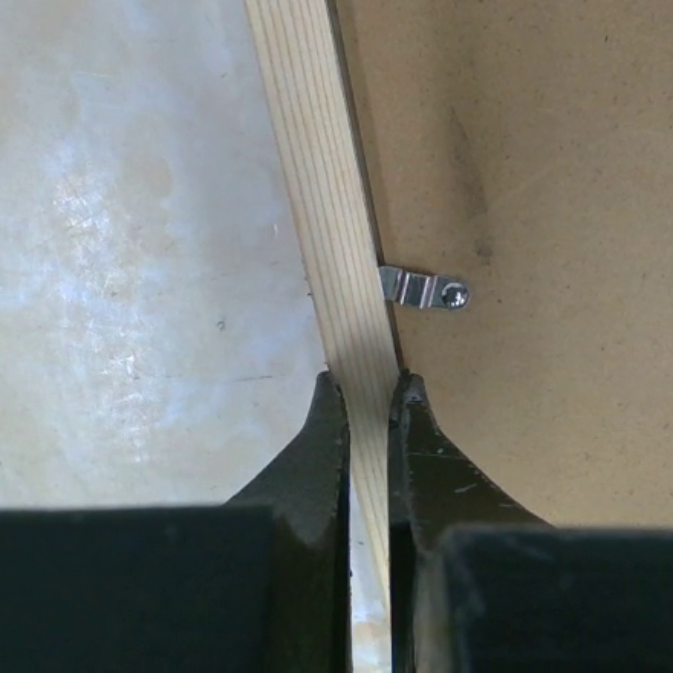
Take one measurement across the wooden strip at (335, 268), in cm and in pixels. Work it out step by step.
Actual size ≈ 1.4 cm
Edge pixels: (307, 274), (375, 260)
Size in pixels = √((375 - 307)² + (274 - 260)²) = 69 px
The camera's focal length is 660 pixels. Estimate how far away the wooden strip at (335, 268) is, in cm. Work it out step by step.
Depth = focal length × actual size / size in pixels = 660 × 1.4 / 69 = 13.4 cm
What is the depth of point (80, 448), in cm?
17.3
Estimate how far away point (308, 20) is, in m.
0.125
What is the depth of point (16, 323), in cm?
16.1
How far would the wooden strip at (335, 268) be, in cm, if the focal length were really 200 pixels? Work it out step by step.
Depth = focal length × actual size / size in pixels = 200 × 1.4 / 69 = 4.1 cm
